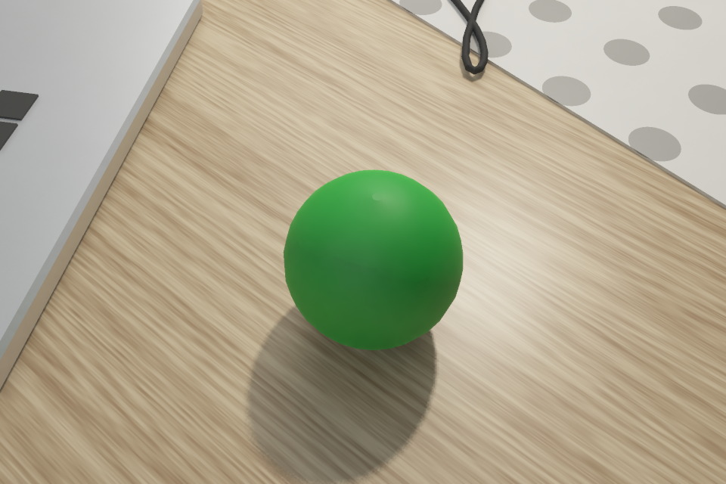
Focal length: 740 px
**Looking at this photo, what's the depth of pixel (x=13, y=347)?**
23.6 cm

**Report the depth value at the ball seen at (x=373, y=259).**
20.8 cm

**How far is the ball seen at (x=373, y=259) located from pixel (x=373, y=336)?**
2.5 cm

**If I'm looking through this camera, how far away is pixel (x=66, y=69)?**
32.3 cm

